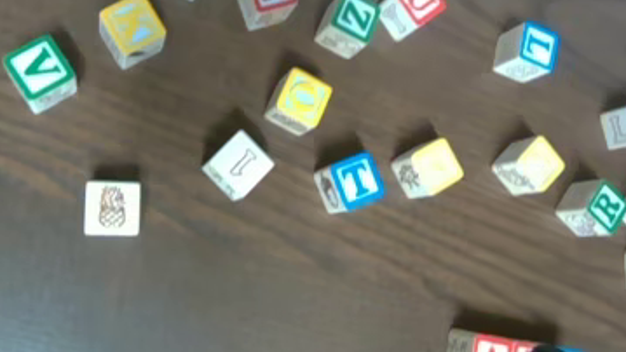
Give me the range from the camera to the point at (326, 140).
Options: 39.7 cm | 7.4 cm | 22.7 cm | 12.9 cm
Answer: 39.7 cm
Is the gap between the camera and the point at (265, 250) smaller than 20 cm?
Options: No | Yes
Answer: No
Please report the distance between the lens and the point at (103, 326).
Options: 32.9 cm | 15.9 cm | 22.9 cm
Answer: 32.9 cm
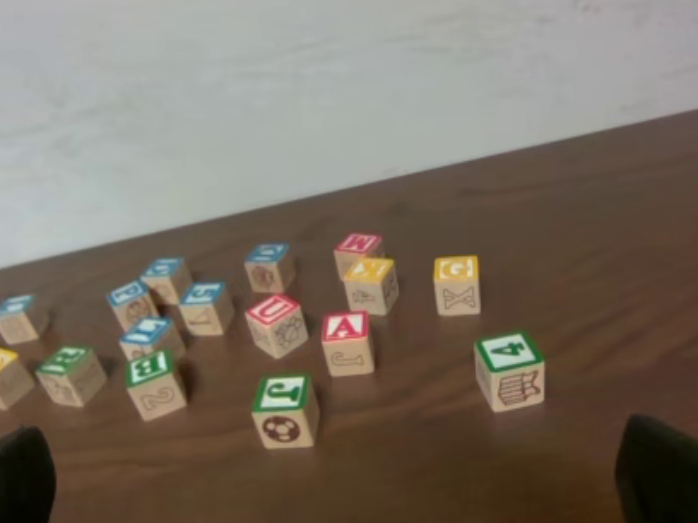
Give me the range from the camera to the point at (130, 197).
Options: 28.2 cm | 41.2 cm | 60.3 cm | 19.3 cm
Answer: 60.3 cm
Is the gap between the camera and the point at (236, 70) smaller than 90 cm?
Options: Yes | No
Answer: Yes
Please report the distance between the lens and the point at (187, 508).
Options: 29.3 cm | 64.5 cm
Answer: 29.3 cm
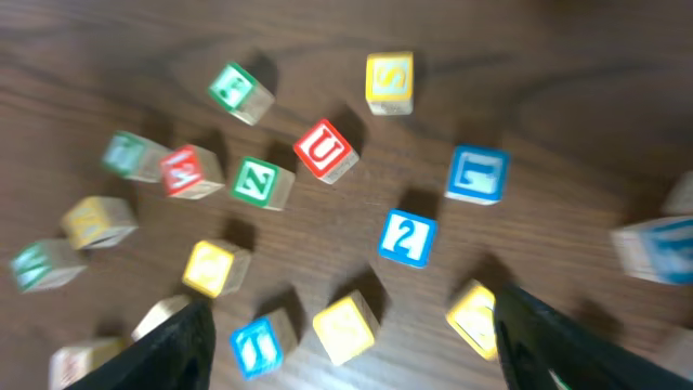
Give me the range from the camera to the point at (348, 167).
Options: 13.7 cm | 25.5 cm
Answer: 25.5 cm
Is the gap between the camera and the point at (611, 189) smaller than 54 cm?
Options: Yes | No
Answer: Yes
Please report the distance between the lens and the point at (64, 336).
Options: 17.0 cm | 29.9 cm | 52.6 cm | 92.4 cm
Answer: 29.9 cm
